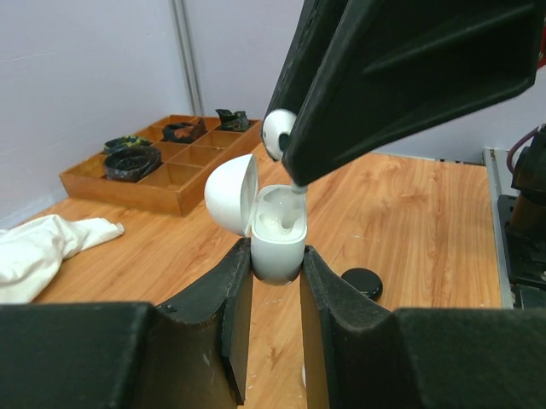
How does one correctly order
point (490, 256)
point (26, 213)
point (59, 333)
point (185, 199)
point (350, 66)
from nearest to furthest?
point (59, 333) < point (350, 66) < point (490, 256) < point (185, 199) < point (26, 213)

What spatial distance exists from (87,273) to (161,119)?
1.644ft

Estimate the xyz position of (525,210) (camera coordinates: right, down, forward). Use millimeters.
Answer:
(313, 3, 416)

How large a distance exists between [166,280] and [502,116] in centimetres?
69.3

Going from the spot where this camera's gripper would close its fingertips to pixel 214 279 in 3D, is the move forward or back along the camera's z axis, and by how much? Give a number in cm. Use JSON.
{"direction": "back", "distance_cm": 5.2}

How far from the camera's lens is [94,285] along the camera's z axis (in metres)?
0.422

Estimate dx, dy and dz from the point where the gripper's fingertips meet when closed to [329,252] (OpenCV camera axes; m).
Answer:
(0.070, 0.042, 0.300)

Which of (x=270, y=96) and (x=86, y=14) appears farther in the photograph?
(x=270, y=96)

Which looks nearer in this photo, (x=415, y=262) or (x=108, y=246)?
(x=415, y=262)

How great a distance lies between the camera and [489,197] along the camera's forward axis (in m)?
0.540

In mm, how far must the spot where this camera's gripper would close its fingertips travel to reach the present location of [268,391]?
207

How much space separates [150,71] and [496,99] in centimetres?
83.2

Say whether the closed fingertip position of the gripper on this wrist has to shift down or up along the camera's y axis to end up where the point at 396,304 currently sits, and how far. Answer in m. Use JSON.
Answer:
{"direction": "down", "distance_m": 0.087}

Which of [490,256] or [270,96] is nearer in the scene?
[490,256]

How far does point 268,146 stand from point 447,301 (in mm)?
343

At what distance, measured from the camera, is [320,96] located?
3.63 inches

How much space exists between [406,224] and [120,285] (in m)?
0.403

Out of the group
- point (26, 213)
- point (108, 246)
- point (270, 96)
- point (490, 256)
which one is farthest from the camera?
point (270, 96)

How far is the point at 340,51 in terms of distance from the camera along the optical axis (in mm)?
88

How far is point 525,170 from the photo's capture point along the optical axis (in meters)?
0.379

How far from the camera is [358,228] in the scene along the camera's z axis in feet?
1.604

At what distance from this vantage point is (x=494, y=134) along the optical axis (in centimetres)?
68.1

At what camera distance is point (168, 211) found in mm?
547

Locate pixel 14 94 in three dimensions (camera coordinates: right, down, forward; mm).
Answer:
(-432, -186, 539)

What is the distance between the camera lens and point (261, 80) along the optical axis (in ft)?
2.731

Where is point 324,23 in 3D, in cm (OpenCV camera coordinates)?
(1.5, -5.8, 10.4)

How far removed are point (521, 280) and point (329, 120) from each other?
0.404 meters
